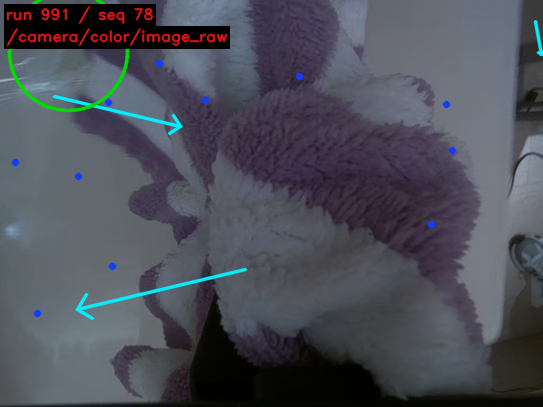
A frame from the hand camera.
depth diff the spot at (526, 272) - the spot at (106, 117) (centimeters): 106.0
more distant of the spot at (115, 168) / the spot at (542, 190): spot at (542, 190)
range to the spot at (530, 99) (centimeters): 112.4
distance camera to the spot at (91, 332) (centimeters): 24.4
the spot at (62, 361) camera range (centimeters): 24.5
